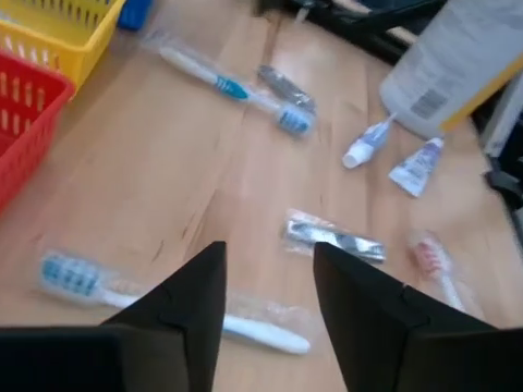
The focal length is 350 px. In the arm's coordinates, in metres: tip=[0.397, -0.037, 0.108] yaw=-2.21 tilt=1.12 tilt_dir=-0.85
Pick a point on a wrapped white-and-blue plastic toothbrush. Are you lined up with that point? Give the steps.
Wrapped white-and-blue plastic toothbrush: at (264, 332)
Where the gripper would land if it went straight down: (178, 363)
Error right in the image: about 0.047 m
Error up in the image: about 0.021 m
Image right, in the arm's axes = (cos(yaw), sin(yaw)) = (cos(-2.21), sin(-2.21)) = (-0.597, -0.803)
Image up, in the arm's axes = (-sin(yaw), cos(yaw)) = (0.803, -0.597)
Move = error right * image right + error up * image up = 0.047 * (-0.597, -0.803) + 0.021 * (0.803, -0.597) = (-0.011, -0.050) m
Target = tip + move = (0.397, -0.037) + (-0.011, -0.050) = (0.386, -0.087) m
Length of the move = sqrt((-0.011)^2 + (-0.050)^2) = 0.051 m
Lined up (within 0.02 m)? 0.051 >= 0.02, so no
